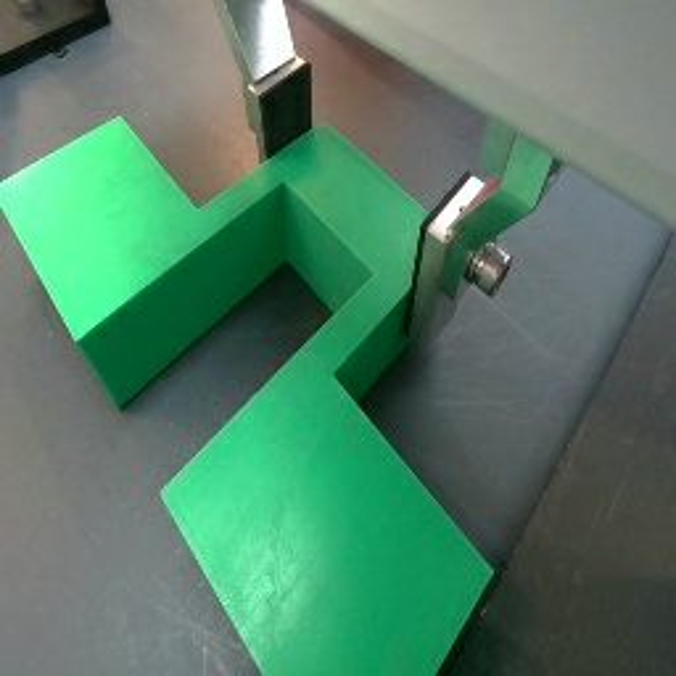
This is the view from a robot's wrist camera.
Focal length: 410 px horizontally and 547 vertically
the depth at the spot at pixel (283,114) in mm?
142 mm
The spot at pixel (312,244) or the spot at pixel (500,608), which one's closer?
The spot at pixel (500,608)
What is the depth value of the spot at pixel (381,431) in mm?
137 mm
